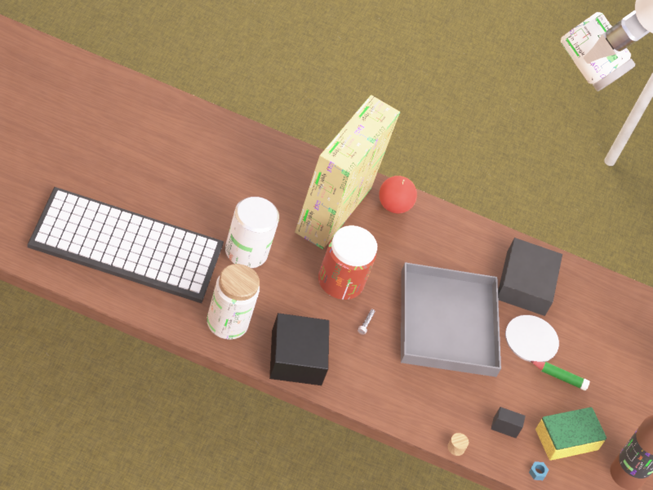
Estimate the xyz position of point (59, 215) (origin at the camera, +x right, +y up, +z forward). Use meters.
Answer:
(-0.445, 0.050, 2.531)

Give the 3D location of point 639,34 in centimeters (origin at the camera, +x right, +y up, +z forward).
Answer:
(49.3, 33.1, 239.1)

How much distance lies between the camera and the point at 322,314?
254.6cm

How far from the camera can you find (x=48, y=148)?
2.632m

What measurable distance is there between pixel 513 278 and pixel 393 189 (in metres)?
0.260

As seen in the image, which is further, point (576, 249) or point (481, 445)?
point (576, 249)

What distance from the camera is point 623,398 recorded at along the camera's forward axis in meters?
2.573

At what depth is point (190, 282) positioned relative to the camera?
2509mm

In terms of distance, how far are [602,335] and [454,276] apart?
27.9 centimetres

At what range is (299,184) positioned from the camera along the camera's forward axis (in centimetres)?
270.4

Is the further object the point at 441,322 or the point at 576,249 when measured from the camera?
the point at 576,249

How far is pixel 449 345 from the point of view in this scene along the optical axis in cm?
255.9

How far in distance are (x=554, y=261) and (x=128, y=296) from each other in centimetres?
74.8

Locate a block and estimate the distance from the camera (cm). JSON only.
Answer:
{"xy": [508, 422], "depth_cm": 245.1}

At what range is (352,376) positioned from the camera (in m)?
2.484

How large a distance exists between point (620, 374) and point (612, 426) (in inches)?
4.32

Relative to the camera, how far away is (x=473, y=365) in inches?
99.18

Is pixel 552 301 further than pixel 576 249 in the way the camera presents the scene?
No

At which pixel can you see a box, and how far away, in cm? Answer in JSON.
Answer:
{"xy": [346, 171], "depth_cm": 246.5}
